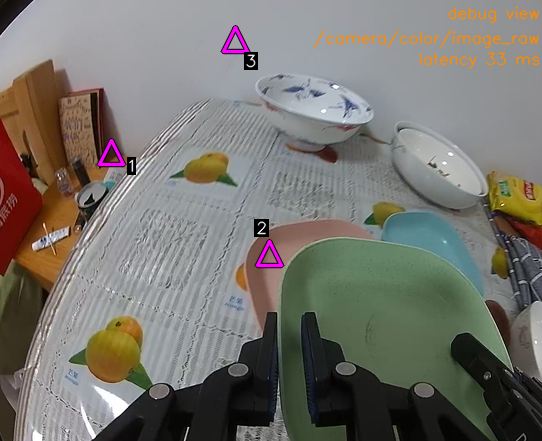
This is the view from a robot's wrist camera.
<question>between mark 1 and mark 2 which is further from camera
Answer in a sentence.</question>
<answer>It would be mark 1.</answer>
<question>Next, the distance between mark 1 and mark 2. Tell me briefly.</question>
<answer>About 63.0cm apart.</answer>
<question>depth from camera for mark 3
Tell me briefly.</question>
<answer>Approximately 38.6cm.</answer>
